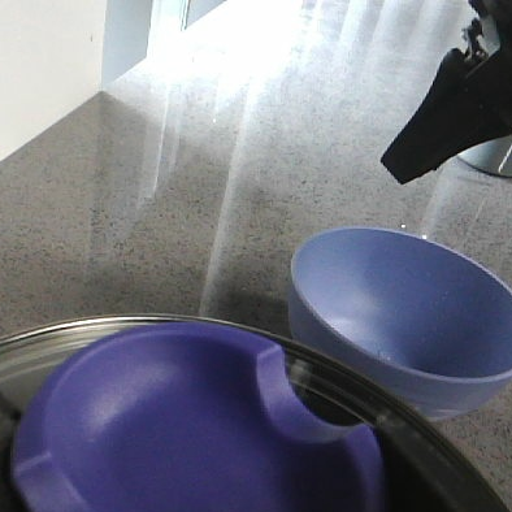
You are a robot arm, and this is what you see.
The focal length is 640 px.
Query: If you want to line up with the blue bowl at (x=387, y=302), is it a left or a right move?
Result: right
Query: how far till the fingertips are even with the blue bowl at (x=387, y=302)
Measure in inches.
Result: 12 in
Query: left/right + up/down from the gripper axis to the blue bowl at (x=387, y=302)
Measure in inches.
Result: 5 in to the right, then 4 in down
